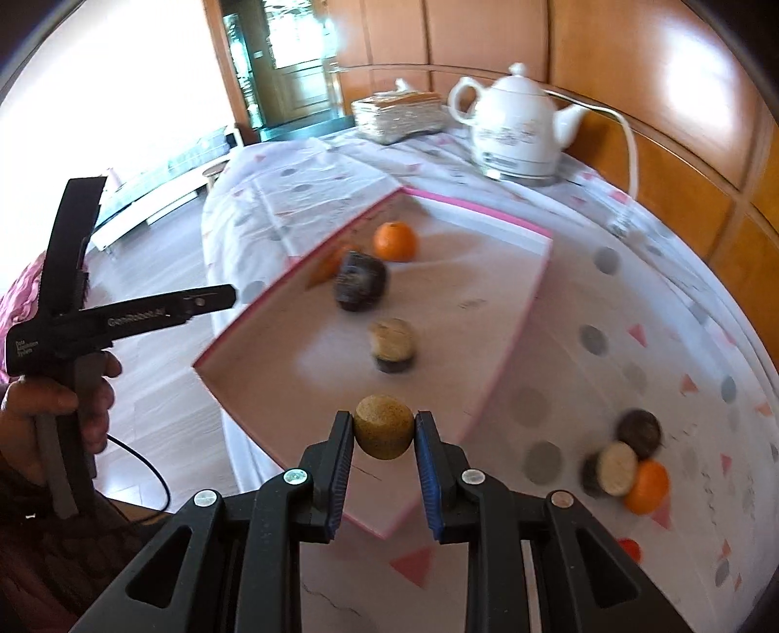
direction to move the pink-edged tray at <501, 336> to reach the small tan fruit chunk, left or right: left
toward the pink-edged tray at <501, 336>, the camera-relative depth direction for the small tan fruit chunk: farther
